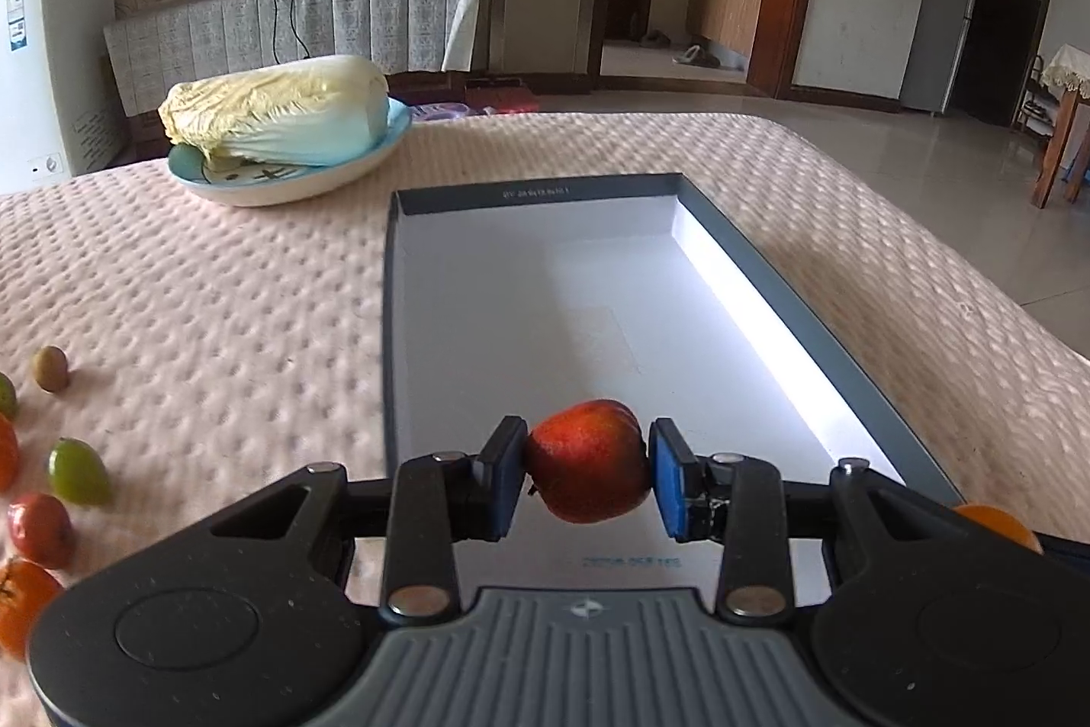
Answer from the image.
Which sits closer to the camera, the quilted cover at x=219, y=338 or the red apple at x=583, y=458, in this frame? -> the red apple
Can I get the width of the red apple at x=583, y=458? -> about 1.1 inches
